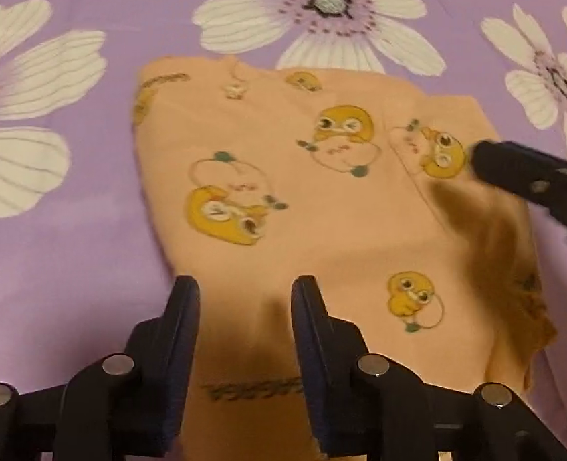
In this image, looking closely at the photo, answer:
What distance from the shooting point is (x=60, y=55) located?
0.747 feet

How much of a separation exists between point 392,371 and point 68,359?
13.2 centimetres

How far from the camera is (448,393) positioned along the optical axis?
80 mm

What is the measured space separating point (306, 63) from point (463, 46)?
18.5 cm

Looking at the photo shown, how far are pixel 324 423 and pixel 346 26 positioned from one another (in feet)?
1.063

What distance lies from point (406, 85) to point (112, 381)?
0.810 feet

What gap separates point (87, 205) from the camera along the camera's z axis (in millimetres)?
186

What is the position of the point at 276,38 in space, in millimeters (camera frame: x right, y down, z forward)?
(-4, -144, 287)

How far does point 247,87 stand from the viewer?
0.709 feet

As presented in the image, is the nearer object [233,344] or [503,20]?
[233,344]

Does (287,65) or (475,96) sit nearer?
(287,65)

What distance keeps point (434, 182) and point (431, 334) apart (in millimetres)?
84

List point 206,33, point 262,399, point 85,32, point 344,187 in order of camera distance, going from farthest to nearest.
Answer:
1. point 206,33
2. point 85,32
3. point 344,187
4. point 262,399

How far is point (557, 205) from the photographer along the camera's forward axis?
12.7 cm

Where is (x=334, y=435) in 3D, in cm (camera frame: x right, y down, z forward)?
(1.0, 3.9, 7.2)

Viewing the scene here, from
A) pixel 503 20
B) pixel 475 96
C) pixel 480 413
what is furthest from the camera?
pixel 503 20

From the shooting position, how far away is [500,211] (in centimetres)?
19.0

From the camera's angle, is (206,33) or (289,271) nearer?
(289,271)

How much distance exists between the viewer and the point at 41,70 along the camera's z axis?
0.218 meters

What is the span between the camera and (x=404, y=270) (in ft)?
0.568

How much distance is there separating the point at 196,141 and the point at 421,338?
132 mm

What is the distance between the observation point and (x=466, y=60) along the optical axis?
34.0 centimetres

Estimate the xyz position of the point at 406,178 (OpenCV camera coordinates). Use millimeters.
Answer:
(66, -27, 214)
